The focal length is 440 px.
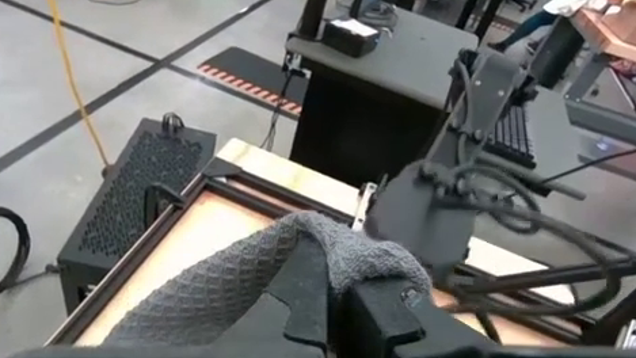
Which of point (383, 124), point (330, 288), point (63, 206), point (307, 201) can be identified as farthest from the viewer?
point (63, 206)

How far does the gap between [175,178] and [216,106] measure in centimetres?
148.0

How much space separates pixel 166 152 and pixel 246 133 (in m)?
1.196

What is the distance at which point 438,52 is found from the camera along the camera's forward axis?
4.454 feet

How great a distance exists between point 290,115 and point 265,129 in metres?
0.243

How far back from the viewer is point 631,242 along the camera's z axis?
2.748 m

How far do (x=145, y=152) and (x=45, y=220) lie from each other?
0.753 metres

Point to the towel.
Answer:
[250,273]

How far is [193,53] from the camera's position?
9.900 feet

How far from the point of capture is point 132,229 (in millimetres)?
1029

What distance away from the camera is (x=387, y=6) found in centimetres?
137.4

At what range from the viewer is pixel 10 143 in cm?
192.3

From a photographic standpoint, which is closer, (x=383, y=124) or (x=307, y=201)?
(x=307, y=201)

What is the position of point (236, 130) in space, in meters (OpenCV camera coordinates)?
(-0.462, -0.270, 2.455)

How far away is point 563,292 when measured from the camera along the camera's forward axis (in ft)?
2.927

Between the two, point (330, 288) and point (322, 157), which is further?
point (322, 157)

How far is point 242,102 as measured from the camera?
2700 millimetres

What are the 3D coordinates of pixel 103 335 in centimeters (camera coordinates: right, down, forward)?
(-28.4, 20.7, 55.5)
